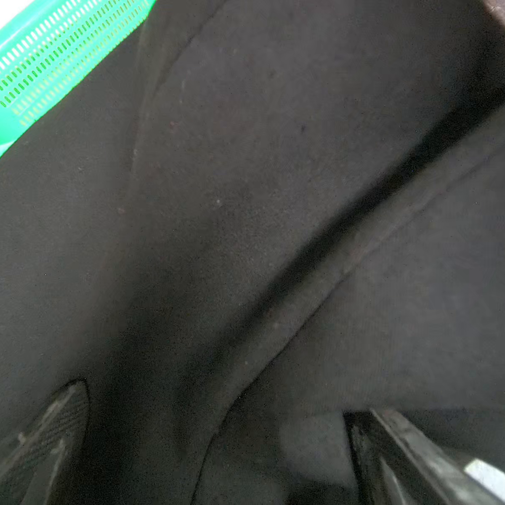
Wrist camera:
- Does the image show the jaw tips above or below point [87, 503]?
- above
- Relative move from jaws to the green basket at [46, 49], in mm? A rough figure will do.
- 203 millimeters left; 128 millimeters up; 344 millimeters forward
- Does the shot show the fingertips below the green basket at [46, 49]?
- yes
